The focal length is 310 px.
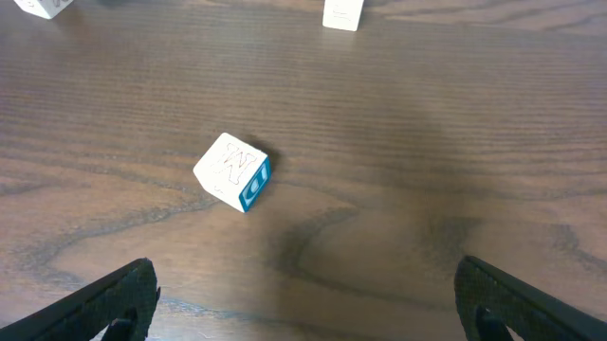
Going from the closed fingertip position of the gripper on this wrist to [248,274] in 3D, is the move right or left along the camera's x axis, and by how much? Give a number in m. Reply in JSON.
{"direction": "left", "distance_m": 0.028}

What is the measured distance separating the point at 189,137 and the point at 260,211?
0.072 meters

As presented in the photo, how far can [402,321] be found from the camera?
6.30 inches

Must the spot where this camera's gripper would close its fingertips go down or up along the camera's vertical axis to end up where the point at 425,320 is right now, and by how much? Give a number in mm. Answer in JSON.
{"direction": "down", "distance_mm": 45}

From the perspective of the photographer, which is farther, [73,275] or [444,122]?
[444,122]

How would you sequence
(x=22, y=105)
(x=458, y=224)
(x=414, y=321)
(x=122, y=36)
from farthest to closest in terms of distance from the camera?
(x=122, y=36), (x=22, y=105), (x=458, y=224), (x=414, y=321)

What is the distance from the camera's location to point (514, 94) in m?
0.231

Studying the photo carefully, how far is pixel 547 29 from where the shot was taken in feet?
0.866

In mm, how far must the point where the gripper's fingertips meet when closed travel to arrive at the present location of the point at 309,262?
79

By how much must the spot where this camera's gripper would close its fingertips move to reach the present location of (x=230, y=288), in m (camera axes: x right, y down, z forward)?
(-0.037, 0.029, 0.070)

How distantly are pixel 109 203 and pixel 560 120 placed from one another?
1.018 ft

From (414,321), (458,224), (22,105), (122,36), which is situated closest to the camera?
(414,321)

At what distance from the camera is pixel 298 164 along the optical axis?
199mm

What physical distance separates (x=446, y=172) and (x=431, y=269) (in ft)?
0.211

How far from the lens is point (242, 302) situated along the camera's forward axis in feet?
0.532

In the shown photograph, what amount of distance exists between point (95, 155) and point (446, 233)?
22.5cm

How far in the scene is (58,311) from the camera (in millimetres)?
64

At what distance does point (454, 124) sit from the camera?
21.7 cm

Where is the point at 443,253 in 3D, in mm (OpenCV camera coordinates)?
(82, 49, 176)

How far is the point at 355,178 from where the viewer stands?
0.196 m

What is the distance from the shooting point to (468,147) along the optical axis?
0.685ft

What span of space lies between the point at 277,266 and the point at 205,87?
0.455ft

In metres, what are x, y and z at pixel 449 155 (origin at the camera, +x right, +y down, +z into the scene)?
(0.099, -0.009, 0.205)

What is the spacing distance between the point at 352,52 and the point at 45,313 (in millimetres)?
239

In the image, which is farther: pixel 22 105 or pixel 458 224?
pixel 22 105

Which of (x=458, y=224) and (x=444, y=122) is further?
(x=444, y=122)

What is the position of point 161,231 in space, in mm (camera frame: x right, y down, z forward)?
(-81, 36, 178)
